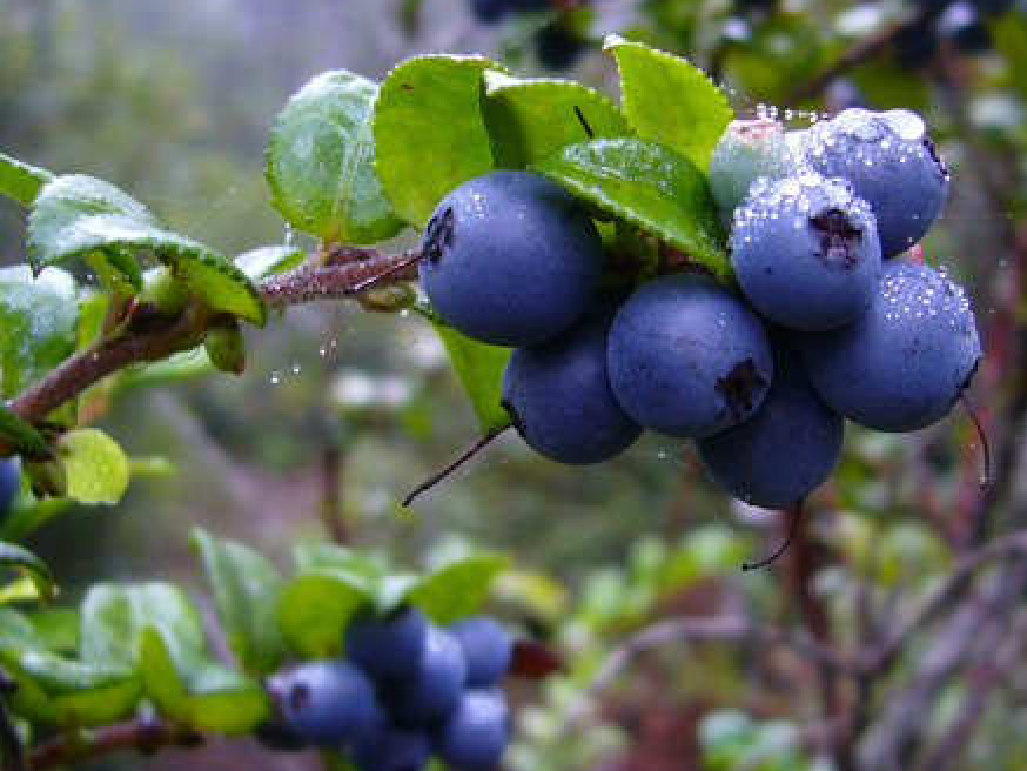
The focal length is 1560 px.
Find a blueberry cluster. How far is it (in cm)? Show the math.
Location: (710, 330)
Endpoints: (447, 320), (960, 292)
Size in pixels = √((960 - 447)² + (320 - 292)²) = 514 px
True size ≈ 2.5 cm
Depth = focal length × true size / size in pixels = 1560 × 2.5 / 514 = 7.6 cm
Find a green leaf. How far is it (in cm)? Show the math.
Location: (125, 231)
Endpoints: (36, 200), (266, 309)
Size in pixels = √((266 - 36)² + (309 - 200)²) = 255 px
True size ≈ 1.3 cm
Depth = focal length × true size / size in pixels = 1560 × 1.3 / 255 = 8.0 cm
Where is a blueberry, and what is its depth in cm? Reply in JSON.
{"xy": [511, 257], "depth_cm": 7.5}
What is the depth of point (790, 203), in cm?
7.4
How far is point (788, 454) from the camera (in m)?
0.080
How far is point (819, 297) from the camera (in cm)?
7.4
